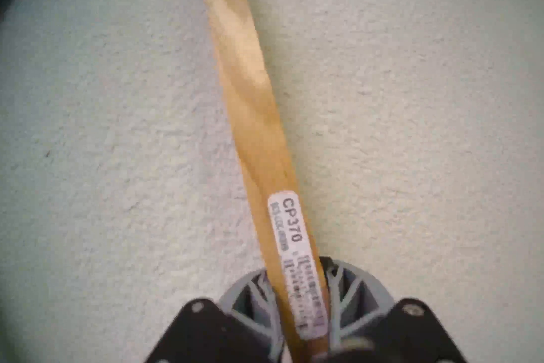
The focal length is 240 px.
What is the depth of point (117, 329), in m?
0.110
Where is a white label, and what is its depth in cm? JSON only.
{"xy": [296, 258], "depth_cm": 7.8}
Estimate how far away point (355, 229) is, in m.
0.132
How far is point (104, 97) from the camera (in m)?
0.121
